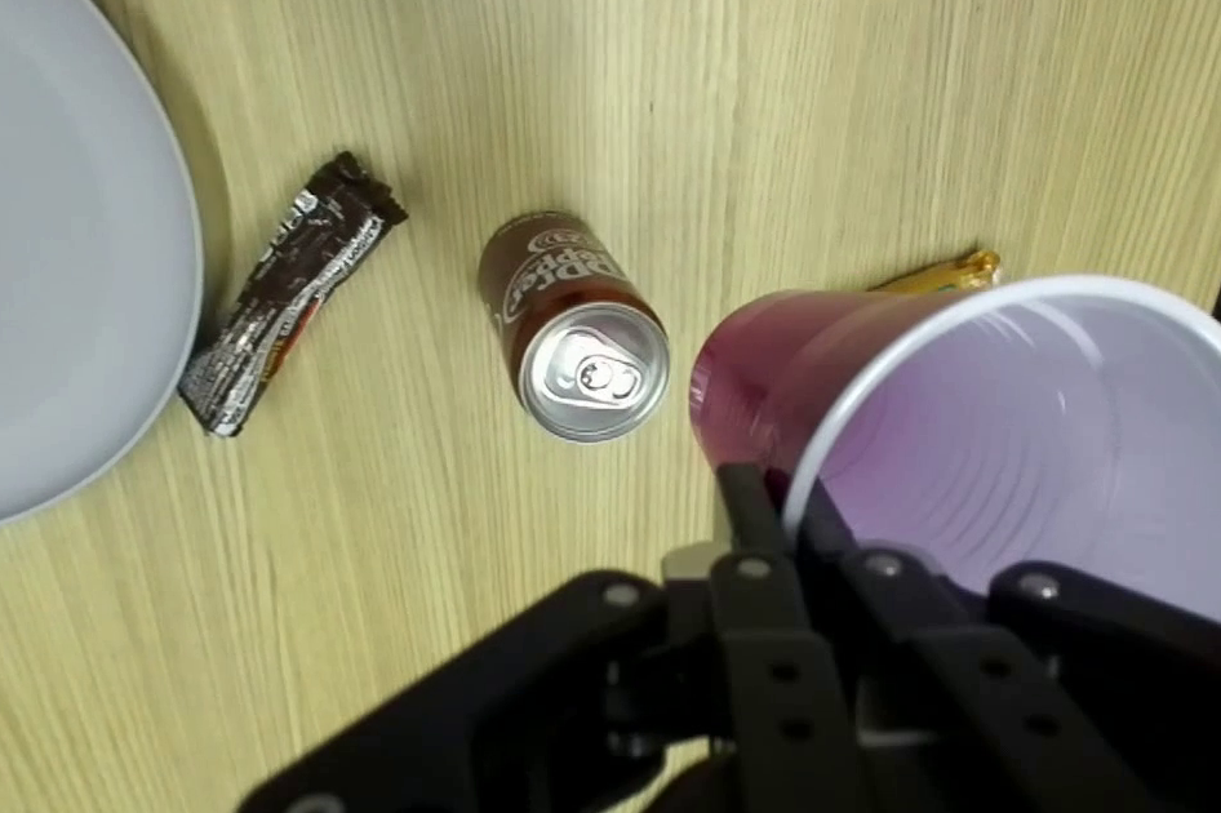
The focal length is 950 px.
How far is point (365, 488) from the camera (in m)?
0.446
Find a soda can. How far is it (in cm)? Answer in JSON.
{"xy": [575, 325], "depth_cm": 31.5}
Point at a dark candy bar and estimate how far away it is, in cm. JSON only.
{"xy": [291, 298], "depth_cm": 38.2}
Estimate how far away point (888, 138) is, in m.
0.416
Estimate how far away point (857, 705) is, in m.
0.123
